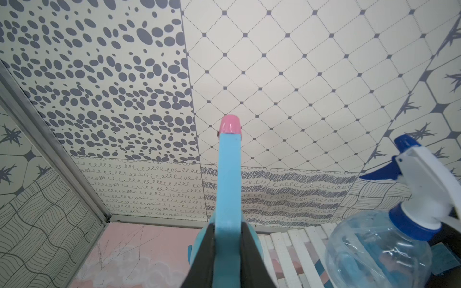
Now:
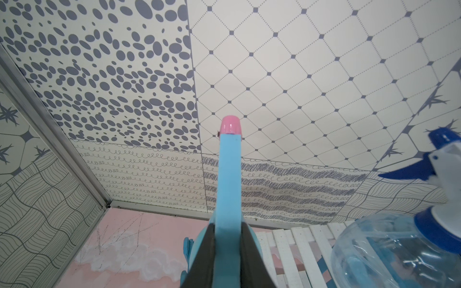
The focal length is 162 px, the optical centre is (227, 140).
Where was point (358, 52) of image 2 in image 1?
[337, 68]
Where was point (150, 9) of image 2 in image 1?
[150, 37]
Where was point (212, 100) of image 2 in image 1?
[209, 114]
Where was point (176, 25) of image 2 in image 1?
[174, 49]
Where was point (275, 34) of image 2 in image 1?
[264, 55]
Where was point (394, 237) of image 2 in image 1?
[374, 231]
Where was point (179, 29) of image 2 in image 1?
[177, 52]
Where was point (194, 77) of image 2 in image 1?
[192, 94]
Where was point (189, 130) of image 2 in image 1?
[188, 142]
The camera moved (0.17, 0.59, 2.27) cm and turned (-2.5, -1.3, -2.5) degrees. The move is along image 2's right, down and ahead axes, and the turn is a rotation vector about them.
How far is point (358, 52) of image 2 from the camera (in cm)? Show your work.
Match in image 1: (337, 68)
Lens distortion: small, but non-square pixels can throw off triangulation
Depth by eye ≈ 25.0 cm
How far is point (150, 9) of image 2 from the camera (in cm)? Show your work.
Match in image 1: (150, 37)
Lens distortion: small, but non-square pixels can throw off triangulation
Depth by eye ≈ 25.1 cm
